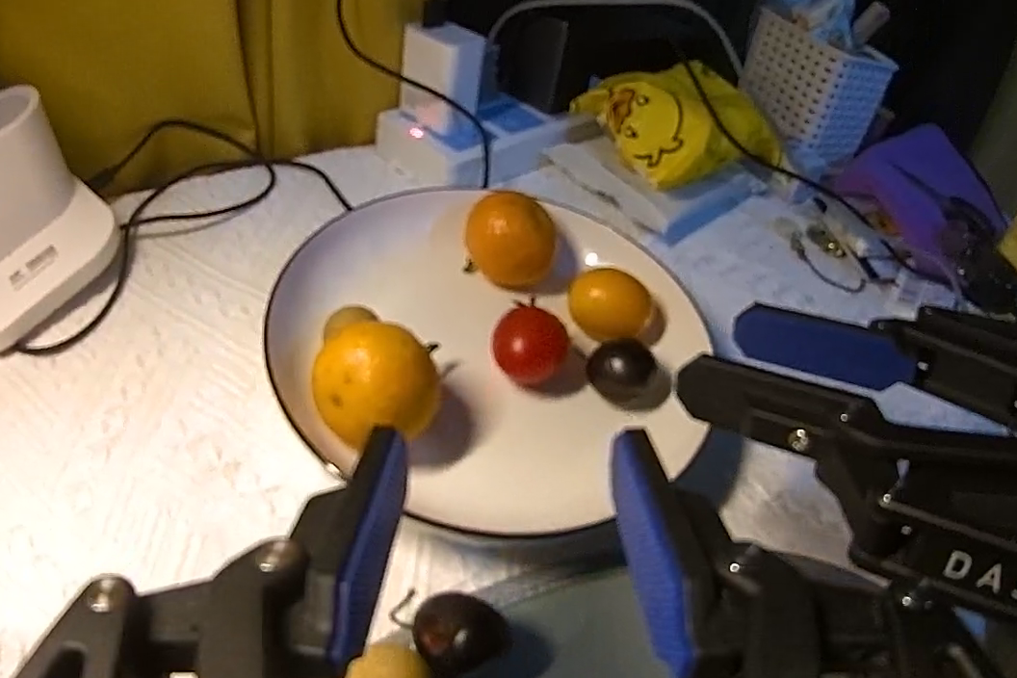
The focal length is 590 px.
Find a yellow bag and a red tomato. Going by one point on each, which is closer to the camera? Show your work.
Yellow bag: at (673, 130), depth ~ 32.4 cm
Red tomato: at (531, 344), depth ~ 21.5 cm
Depths: 21.5 < 32.4
Answer: red tomato
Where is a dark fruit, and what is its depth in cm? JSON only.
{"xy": [456, 631], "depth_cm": 13.9}
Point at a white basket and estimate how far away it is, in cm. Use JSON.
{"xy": [818, 82], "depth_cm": 37.7}
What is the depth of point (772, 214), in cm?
38.0
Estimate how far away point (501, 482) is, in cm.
19.8
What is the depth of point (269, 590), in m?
0.069
